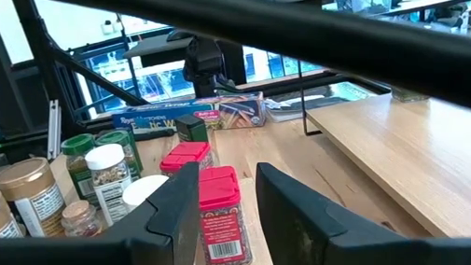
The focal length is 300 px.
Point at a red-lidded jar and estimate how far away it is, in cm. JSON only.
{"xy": [225, 239], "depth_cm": 28.2}
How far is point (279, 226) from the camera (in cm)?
8.2
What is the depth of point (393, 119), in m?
0.43
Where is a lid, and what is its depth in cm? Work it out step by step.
Location: (104, 157)
Endpoints: (87, 162), (122, 150)
Size in pixels = √((122 - 87)² + (162 - 150)²) = 37 px
True size ≈ 4.1 cm
Depth = focal length · true size / size in pixels = 300 · 4.1 / 37 = 33.2 cm
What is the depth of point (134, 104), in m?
0.76
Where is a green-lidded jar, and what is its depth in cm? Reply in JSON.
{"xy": [77, 145], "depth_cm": 40.8}
